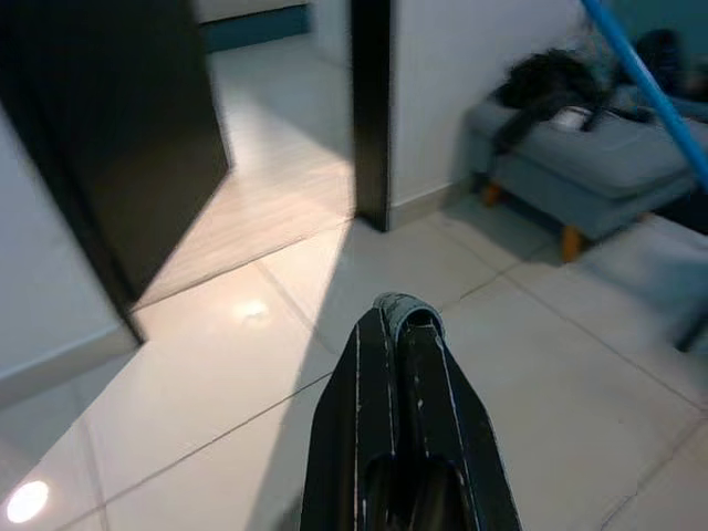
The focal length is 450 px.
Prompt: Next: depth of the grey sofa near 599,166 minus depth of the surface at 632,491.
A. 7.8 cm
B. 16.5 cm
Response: B

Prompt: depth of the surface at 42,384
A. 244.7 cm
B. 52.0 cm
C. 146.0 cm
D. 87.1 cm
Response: D

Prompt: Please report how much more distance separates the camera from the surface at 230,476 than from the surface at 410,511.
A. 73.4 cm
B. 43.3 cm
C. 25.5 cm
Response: A

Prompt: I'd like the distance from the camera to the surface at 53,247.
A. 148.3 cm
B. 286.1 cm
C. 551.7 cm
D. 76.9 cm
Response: D

